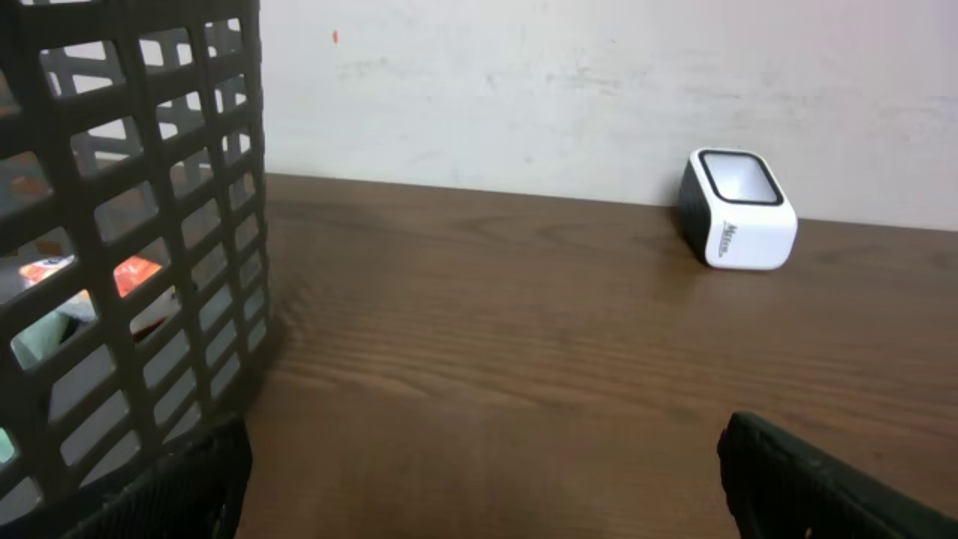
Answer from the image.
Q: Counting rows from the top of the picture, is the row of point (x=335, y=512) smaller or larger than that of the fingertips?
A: larger
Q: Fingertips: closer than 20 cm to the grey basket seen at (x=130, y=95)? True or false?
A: true
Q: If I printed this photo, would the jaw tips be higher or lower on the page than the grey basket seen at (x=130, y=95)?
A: lower
